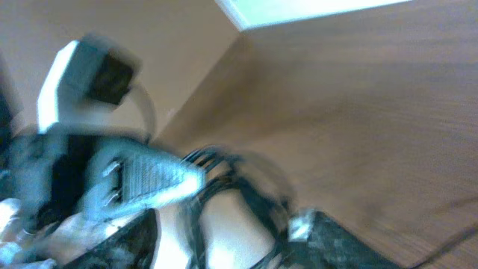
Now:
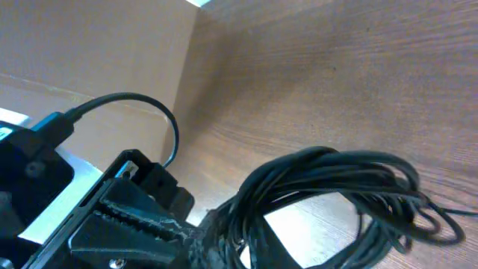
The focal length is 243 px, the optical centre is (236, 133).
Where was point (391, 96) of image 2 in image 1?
[408, 166]
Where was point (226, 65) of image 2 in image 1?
[247, 87]
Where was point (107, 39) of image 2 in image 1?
[146, 22]
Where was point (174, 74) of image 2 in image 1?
[192, 79]
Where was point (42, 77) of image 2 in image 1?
[69, 28]
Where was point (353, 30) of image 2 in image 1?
[385, 94]
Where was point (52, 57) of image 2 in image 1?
[88, 15]
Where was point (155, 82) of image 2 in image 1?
[172, 79]
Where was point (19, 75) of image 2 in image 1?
[49, 17]
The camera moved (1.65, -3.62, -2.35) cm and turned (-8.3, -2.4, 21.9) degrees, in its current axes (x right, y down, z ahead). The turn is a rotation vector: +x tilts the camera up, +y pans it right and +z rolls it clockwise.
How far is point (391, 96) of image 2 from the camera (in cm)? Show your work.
Same point in image 1: (408, 166)
Lens distortion: small
Corrected for the turn = (408, 166) rotated by (8.3, 2.4, -21.9) degrees = (419, 61)
Parallax in y = 61 - 96 = -35 px
Pixels from centre = 61 - 133 = -72 px
Depth = (focal length · move down - pixels from centre · move ahead) / parallax = (243 · (-3.62) - (-72) · (-2.35)) / (-35) = (-879.66 - 169.2) / (-35) = -1048.86 / (-35) = 30.0 cm
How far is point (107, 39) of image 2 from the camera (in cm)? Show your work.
Same point in image 1: (146, 22)
Lens distortion: small
Corrected for the turn = (146, 22) rotated by (8.3, 2.4, -21.9) degrees = (108, 23)
Parallax in y = 23 - 39 = -16 px
Pixels from centre = 23 - 133 = -110 px
Depth = (focal length · move down - pixels from centre · move ahead) / parallax = (243 · (-3.62) - (-110) · (-2.35)) / (-16) = (-879.66 - 258.5) / (-16) = -1138.16 / (-16) = 71.1 cm
